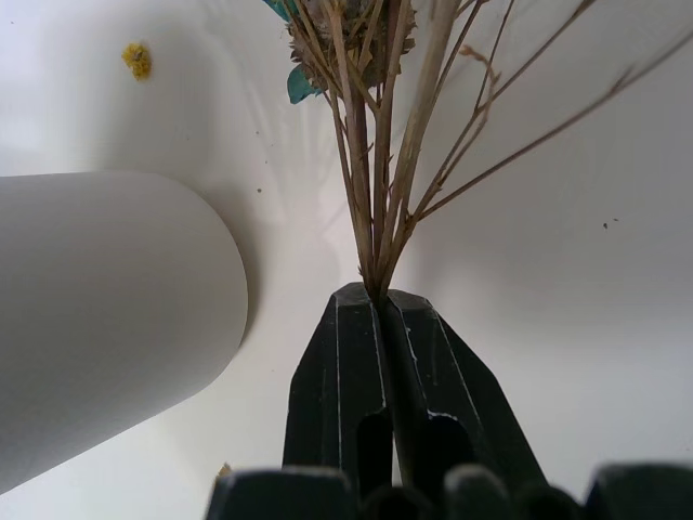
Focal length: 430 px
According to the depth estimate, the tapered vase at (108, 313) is 4.3 inches from the camera.
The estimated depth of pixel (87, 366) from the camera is 4.2 inches.
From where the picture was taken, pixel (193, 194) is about 6.2 inches away.
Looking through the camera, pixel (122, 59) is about 6.4 inches away.
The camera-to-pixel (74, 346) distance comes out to 4.0 inches.
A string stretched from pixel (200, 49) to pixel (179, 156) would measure 1.5 inches.
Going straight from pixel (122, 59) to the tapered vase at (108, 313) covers 4.2 inches.
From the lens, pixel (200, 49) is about 5.9 inches away.
